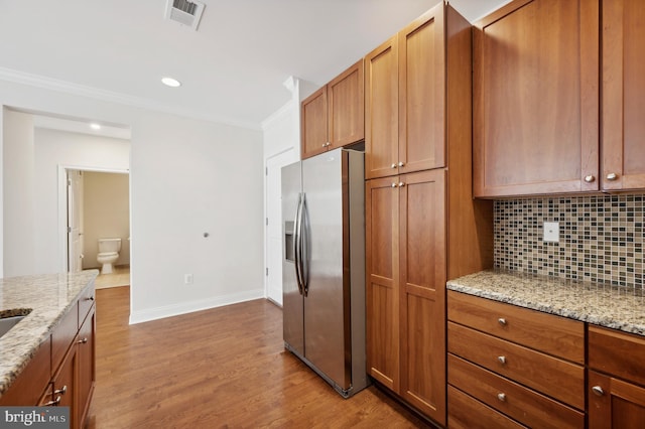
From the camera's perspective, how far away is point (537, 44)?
1.38 meters

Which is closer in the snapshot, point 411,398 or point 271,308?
point 411,398

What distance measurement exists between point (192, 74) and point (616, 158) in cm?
318

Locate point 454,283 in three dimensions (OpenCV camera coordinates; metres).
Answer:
(0.70, 0.37, 1.44)

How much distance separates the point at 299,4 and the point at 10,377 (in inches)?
86.6

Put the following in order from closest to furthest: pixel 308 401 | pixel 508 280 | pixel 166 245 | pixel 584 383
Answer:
pixel 584 383
pixel 508 280
pixel 308 401
pixel 166 245

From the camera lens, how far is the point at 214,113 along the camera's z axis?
3686 mm

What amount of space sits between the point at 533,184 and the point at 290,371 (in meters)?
2.12

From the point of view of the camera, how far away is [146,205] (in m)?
3.29

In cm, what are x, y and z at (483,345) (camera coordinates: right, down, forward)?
(79, 65, 133)

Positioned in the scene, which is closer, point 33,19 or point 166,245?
point 33,19

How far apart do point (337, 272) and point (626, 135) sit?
5.19ft

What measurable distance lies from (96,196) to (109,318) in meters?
4.36

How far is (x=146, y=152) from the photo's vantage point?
10.8 feet

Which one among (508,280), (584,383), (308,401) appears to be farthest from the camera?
(308,401)

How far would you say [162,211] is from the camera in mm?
3398

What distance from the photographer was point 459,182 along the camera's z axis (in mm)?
1538

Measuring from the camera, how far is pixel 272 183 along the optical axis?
13.0 ft

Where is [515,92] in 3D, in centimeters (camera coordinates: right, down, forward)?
(104, -66, 145)

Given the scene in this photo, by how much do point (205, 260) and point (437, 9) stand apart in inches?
142

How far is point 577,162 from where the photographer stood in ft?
4.16

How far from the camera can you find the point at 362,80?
2000 millimetres
